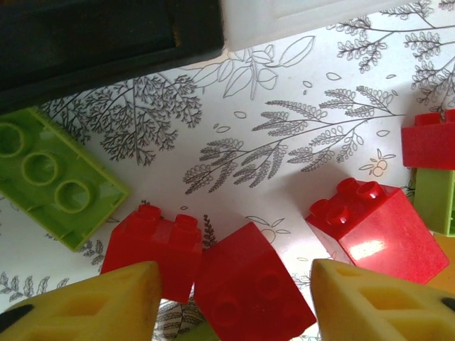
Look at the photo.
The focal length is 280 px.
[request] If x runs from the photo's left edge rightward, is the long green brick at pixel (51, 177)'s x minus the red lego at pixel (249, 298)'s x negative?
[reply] Yes
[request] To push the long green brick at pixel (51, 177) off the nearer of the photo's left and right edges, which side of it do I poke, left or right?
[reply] Right
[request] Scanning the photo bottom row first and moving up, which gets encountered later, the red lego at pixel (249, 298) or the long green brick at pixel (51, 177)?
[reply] The long green brick
